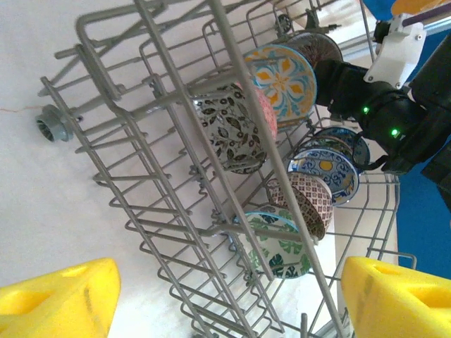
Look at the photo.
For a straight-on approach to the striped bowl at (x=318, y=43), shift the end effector 13.5 centimetres right and 6.3 centimetres up.
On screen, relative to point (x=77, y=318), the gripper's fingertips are higher.
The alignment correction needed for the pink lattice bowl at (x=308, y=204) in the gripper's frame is 11.0 centimetres right and 13.8 centimetres down.
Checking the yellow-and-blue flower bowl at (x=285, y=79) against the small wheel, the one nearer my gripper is the small wheel.
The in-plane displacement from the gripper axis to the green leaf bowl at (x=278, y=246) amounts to 7.8 centimetres right and 22.1 centimetres down.
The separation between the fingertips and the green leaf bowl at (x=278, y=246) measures 35.3 centimetres.
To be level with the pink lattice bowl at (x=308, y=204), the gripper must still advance 25.4 centimetres.
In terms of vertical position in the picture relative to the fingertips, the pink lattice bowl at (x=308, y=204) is further up.
